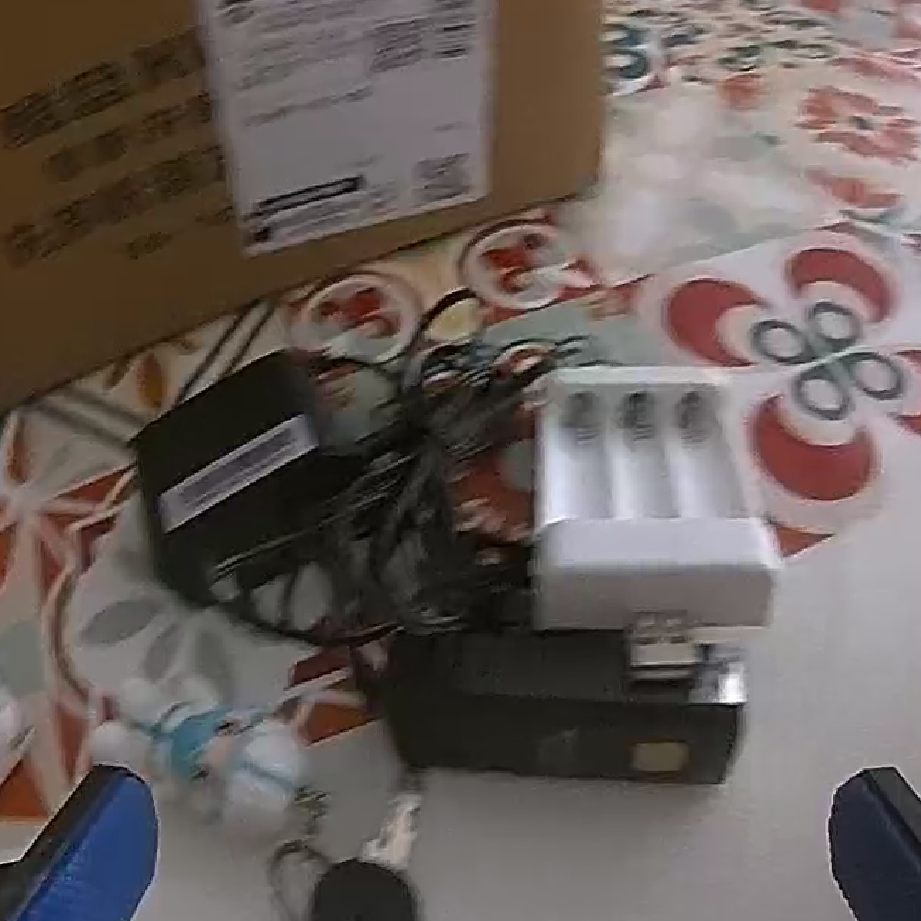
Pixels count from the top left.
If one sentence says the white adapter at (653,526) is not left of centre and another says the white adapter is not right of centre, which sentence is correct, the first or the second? The first
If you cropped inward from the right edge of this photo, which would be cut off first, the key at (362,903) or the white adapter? The white adapter
